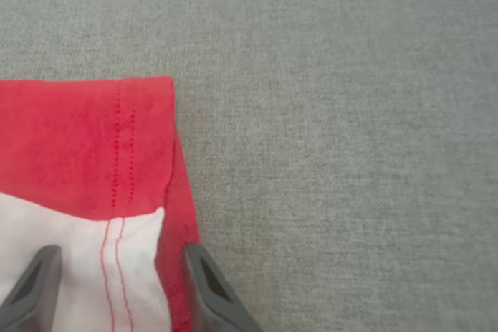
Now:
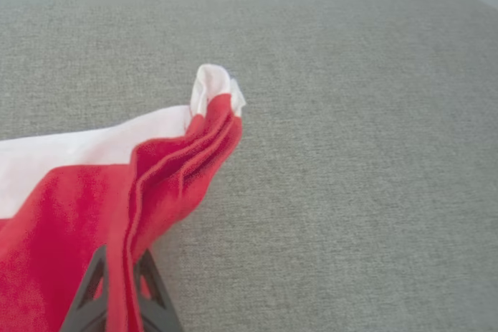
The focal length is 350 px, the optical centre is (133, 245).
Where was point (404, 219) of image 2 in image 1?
out of view
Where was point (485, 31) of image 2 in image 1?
out of view
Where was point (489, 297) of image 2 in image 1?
out of view
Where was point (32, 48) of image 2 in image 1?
out of view
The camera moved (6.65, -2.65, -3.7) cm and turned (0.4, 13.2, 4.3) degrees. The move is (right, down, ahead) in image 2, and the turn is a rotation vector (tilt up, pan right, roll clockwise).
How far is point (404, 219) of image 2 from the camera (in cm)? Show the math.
In image 1: out of view, so can't triangulate
Depth ~ 15.8 cm
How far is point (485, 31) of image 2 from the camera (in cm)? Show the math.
In image 1: out of view, so can't triangulate
Depth ~ 21.2 cm
